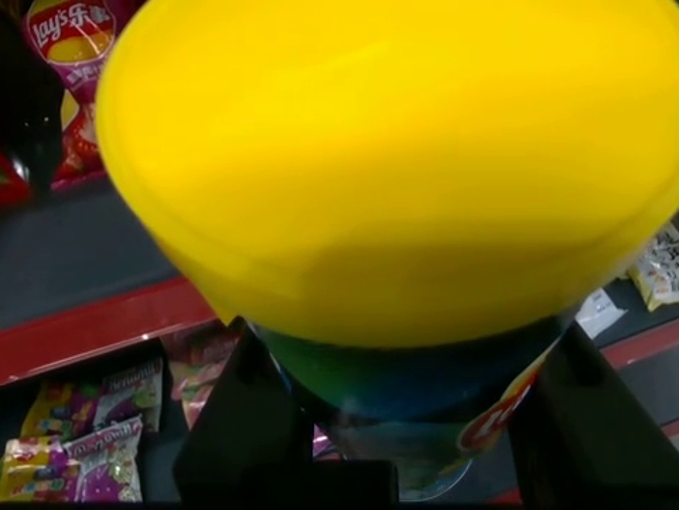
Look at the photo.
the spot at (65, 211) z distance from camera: 43 centimetres
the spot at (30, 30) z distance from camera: 42 centimetres
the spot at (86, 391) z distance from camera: 77 centimetres
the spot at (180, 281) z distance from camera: 34 centimetres
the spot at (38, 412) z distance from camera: 76 centimetres
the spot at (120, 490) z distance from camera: 63 centimetres
